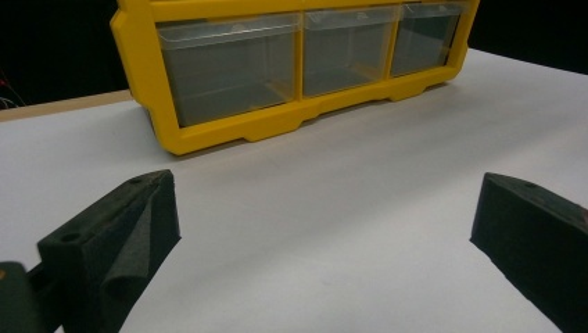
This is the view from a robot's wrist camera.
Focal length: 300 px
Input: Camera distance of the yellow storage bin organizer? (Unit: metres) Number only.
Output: 0.242
